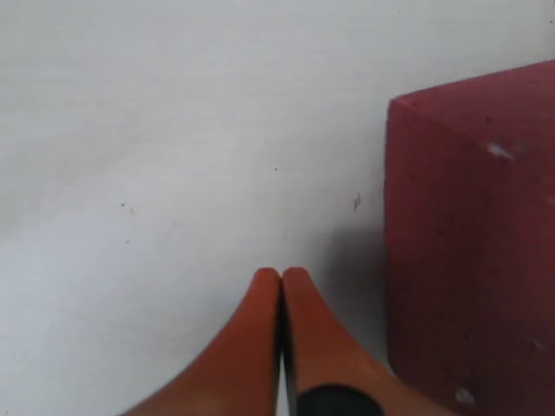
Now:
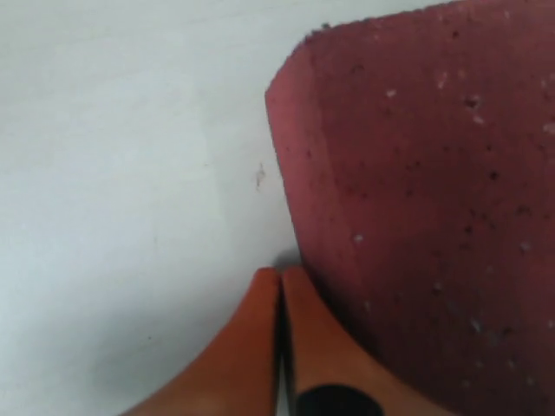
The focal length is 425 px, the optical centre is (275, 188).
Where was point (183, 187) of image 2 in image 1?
[306, 202]
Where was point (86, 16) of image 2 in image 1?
[258, 78]
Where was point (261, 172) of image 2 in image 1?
[358, 199]
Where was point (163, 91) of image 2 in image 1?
[300, 134]
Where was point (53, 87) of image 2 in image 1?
[232, 123]
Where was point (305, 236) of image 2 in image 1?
[392, 246]
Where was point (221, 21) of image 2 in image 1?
[343, 92]
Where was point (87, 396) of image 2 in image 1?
hidden
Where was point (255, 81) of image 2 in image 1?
[361, 135]
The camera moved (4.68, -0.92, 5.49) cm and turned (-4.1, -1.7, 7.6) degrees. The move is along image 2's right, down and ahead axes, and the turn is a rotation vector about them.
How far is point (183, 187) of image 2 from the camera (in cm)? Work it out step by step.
Match in image 1: (306, 202)
Lens distortion: small
Without the rotation = (306, 202) rotated by (4.1, 1.7, -7.6) degrees = (318, 167)
Shift in x = 318 − 183 = 135 px
Pixels from centre = 318 − 275 = 43 px
Depth = (focal length × move right − pixels from centre × move ahead) ÷ shift = (425 × 4.68 − 43 × 5.49) ÷ 135 = (1989 − 236.07) ÷ 135 = 1752.93 ÷ 135 = 13.0 cm
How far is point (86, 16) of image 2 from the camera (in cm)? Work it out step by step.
Match in image 1: (258, 78)
Lens distortion: small
Without the rotation = (258, 78) rotated by (4.1, 1.7, -7.6) degrees = (254, 48)
Shift in x = 254 − 86 = 168 px
Pixels from centre = 254 − 275 = -21 px
Depth = (focal length × move right − pixels from centre × move ahead) ÷ shift = (425 × 4.68 − (-21) × 5.49) ÷ 168 = (1989 − (-115.29)) ÷ 168 = 2104.29 ÷ 168 = 12.5 cm
